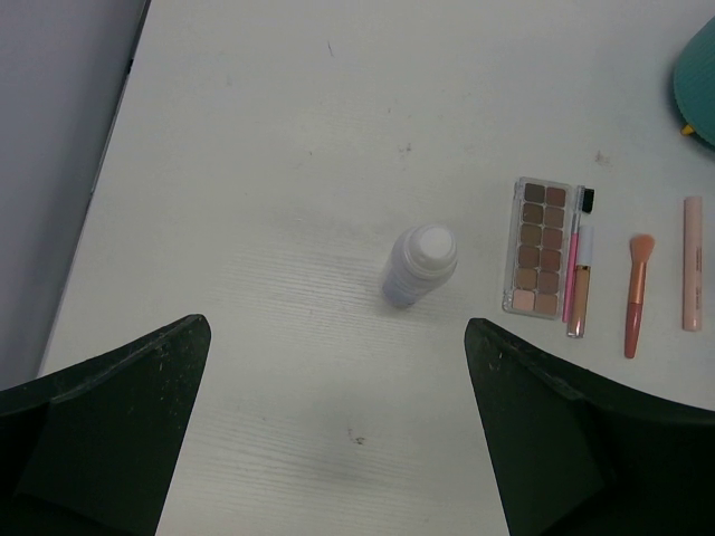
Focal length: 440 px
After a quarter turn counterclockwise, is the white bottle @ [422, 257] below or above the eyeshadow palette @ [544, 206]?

below

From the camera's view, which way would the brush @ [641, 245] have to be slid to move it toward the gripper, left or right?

left

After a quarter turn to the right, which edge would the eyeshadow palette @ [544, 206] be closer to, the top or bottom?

bottom

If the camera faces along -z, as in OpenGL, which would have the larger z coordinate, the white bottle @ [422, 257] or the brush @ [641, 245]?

the white bottle

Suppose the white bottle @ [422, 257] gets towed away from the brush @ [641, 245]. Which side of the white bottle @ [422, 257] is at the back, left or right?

right

